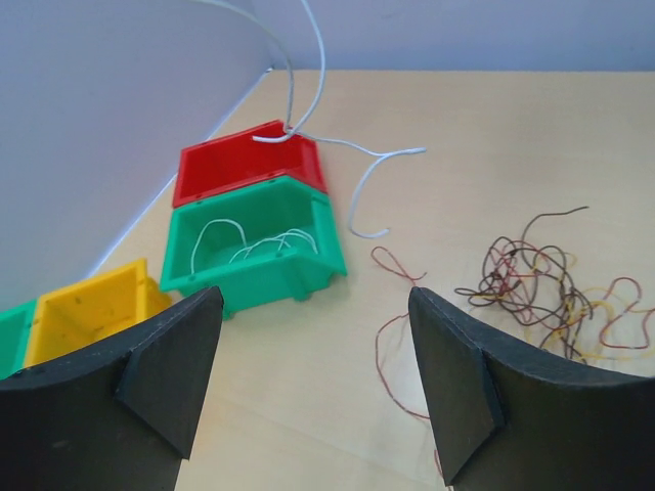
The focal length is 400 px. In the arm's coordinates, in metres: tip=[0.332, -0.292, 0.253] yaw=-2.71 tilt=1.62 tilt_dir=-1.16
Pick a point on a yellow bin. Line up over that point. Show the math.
Yellow bin: at (76, 316)
Where the gripper would land: (396, 461)
Offset right in the picture ≈ -0.328 m
Offset up in the picture ≈ 0.155 m
Picture right, in the arm's axes = (cos(yaw), sin(yaw)) = (cos(-2.71), sin(-2.71)) = (-0.908, -0.418)
Picture up, in the arm's axes = (-sin(yaw), cos(yaw)) = (0.418, -0.908)
Move = offset right · picture right + offset up · picture up = -0.328 · (-0.908, -0.418) + 0.155 · (0.418, -0.908) = (0.363, -0.004) m
Target = tip + move = (0.332, -0.292) + (0.363, -0.004) = (0.695, -0.296) m
Distance to move = √(0.363² + (-0.004)²) = 0.363 m
Already lined up (within 0.02 m)? 0.363 ≥ 0.02, so no
